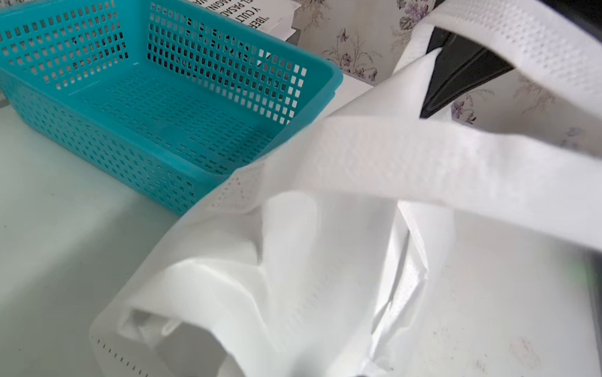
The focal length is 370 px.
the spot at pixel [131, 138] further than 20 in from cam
No.

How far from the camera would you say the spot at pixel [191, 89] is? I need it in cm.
It's roughly 53.3 cm from the lens.

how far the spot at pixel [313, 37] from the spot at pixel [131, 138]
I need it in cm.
~58.7 cm

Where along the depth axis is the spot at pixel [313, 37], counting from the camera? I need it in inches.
About 30.9 in from the camera.

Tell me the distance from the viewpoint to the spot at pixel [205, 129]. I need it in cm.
Around 48.1 cm.

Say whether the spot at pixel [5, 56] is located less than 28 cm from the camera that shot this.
No.

